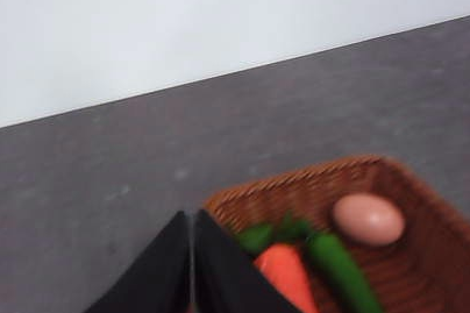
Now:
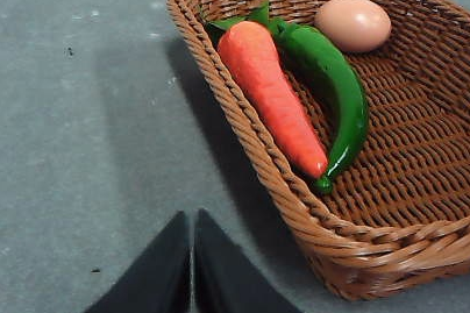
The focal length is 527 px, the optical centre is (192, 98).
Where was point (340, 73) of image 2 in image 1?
[365, 307]
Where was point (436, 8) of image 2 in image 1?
[443, 219]
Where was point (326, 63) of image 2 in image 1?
[351, 292]
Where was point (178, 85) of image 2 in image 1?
hidden
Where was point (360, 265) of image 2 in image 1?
out of view
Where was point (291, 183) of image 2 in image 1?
out of view
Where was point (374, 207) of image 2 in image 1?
out of view
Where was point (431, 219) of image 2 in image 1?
out of view
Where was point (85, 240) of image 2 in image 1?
out of view
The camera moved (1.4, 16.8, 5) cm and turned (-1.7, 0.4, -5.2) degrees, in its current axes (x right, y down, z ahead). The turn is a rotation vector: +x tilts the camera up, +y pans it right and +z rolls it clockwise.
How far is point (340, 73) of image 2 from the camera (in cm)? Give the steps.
In image 1: (365, 307)
Lens distortion: small
With the camera's turn undone = (365, 307) rotated by (1.7, -0.4, 5.2) degrees = (340, 303)
Shift in y = 303 - 73 = 230 px
Pixels from centre = 303 - 98 = 205 px
Depth = (focal length × move down - pixels from centre × move ahead) / shift = (527 × 16.8 - 205 × 5) / 230 = (8853.6 - 1025) / 230 = 7828.6 / 230 = 34.0 cm
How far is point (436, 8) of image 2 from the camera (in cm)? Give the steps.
In image 1: (443, 219)
Lens distortion: small
With the camera's turn undone = (443, 219) rotated by (1.7, -0.4, 5.2) degrees = (426, 224)
Shift in y = 224 - 8 = 216 px
Pixels from centre = 224 - 98 = 126 px
Depth = (focal length × move down - pixels from centre × move ahead) / shift = (527 × 16.8 - 126 × 5) / 216 = (8853.6 - 630) / 216 = 8223.6 / 216 = 38.1 cm
